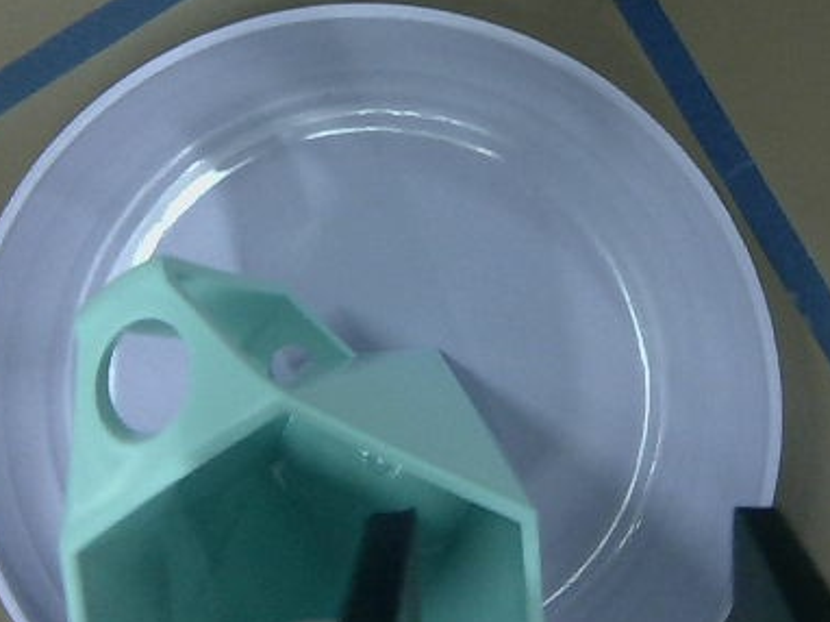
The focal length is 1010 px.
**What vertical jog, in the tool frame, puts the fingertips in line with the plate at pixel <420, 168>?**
up: 5.5 cm

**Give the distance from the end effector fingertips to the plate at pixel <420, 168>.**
approximately 12.5 cm

